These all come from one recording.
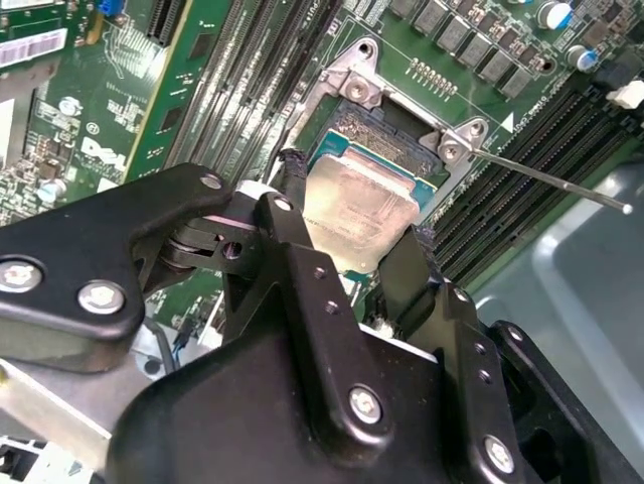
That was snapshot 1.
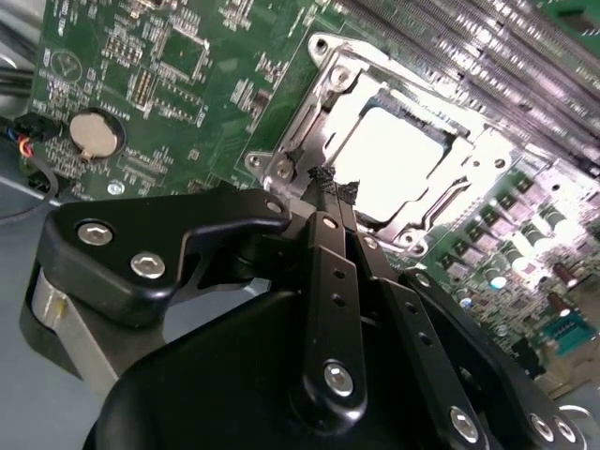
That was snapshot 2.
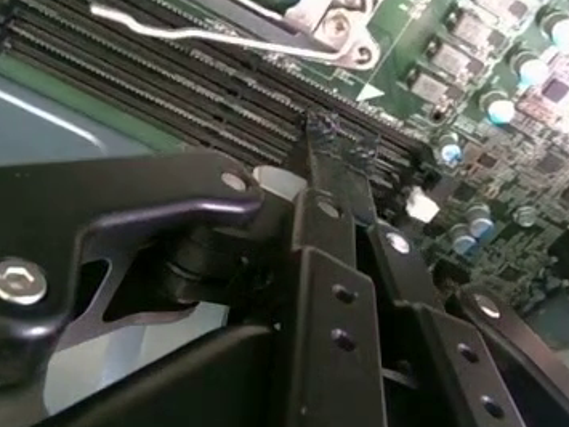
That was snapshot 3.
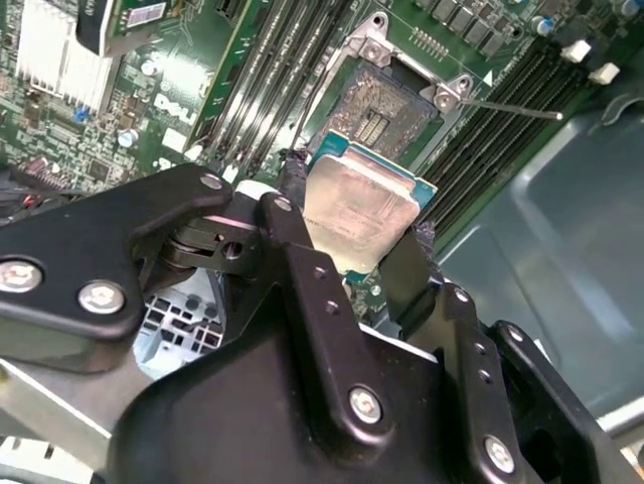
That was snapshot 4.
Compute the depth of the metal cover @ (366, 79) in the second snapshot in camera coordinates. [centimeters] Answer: Roughly 14.2 cm
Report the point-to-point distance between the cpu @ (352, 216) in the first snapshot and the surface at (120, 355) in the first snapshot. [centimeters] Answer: Roughly 9.8 cm
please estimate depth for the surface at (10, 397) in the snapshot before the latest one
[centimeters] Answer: Roughly 7.0 cm
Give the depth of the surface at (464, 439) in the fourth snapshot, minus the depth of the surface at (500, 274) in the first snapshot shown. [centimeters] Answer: -13.7 cm
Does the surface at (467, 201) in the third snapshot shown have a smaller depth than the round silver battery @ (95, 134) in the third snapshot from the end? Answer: No
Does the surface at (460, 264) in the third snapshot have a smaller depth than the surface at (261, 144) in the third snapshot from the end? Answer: No
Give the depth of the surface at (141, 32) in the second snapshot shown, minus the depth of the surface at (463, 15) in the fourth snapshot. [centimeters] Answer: -4.8 cm
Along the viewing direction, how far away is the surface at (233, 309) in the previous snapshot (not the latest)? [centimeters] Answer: Roughly 11.4 cm
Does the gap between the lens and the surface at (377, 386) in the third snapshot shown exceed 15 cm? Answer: No
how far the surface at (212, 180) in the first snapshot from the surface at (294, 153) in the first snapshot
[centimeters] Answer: Roughly 4.5 cm
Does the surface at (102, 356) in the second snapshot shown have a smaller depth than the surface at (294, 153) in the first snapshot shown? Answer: Yes
